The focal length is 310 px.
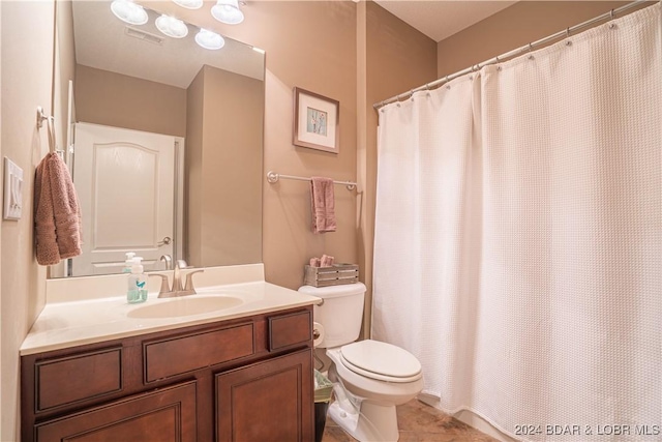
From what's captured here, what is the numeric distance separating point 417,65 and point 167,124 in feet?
6.40

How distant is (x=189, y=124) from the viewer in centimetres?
152

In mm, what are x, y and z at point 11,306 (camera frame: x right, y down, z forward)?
(-663, 178, 653)

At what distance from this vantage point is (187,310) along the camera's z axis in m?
1.29

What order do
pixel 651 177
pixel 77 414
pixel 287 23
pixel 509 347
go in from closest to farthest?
pixel 77 414 < pixel 651 177 < pixel 509 347 < pixel 287 23

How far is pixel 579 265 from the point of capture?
4.37 feet

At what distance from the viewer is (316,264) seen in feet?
6.24

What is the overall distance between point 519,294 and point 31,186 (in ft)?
6.22

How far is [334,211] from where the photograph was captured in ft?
6.59

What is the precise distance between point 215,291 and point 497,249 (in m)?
1.40

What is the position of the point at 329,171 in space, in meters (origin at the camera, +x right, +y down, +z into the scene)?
(-0.01, -0.33, 2.07)

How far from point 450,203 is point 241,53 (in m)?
1.41

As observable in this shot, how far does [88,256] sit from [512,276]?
190 centimetres

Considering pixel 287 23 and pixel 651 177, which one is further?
pixel 287 23

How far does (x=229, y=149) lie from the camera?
164cm

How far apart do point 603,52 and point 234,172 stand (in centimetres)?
172

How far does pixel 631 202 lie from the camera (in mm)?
1227

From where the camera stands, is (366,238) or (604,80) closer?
(604,80)

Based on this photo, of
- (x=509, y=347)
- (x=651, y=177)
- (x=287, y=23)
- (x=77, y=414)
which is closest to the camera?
(x=77, y=414)

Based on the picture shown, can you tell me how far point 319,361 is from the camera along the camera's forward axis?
6.38 feet

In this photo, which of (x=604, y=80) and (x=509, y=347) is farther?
(x=509, y=347)

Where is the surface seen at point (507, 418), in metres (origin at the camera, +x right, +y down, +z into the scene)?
(0.86, 0.96, 1.53)

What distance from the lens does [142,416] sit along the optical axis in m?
0.91
